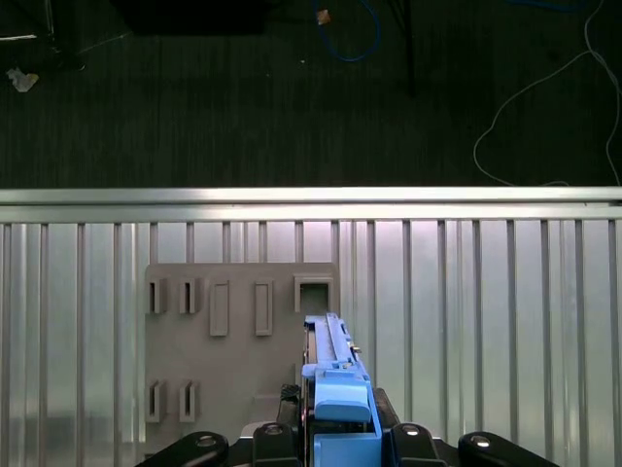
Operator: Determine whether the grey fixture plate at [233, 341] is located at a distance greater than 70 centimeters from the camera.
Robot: No
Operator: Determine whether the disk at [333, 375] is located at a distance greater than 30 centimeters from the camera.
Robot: No
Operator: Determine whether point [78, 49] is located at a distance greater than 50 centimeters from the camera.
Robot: Yes
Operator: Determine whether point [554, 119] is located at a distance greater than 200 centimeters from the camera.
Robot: No
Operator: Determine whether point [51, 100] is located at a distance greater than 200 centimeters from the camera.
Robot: No
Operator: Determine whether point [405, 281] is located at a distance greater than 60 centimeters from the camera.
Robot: No
